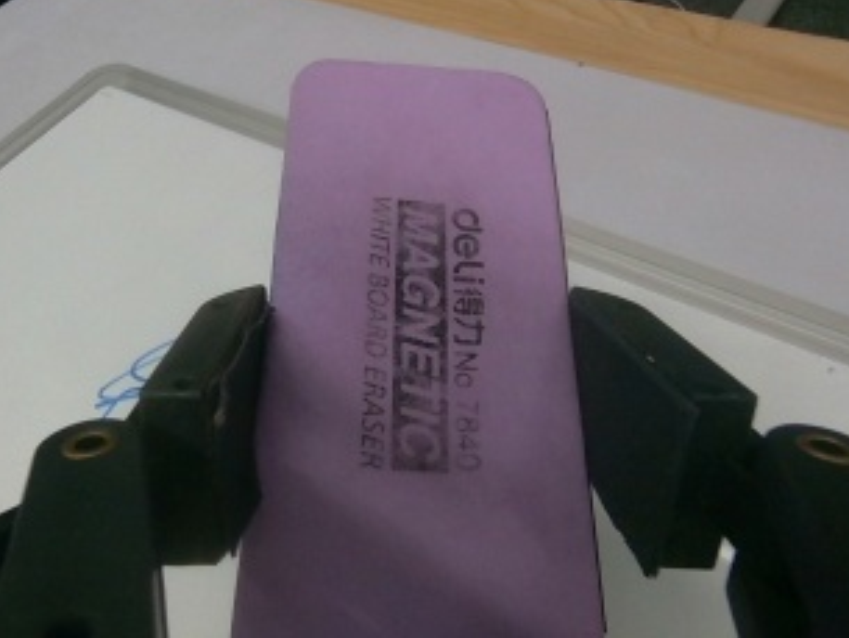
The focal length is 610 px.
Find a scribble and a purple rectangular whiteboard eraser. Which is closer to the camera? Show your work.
Scribble: pixel (121, 391), depth ≈ 22.2 cm
Purple rectangular whiteboard eraser: pixel (418, 539), depth ≈ 8.2 cm
Comparison: 8.2 < 22.2
Closer to the camera: purple rectangular whiteboard eraser
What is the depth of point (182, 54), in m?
0.36
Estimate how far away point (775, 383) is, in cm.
18.6
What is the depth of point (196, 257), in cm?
25.4
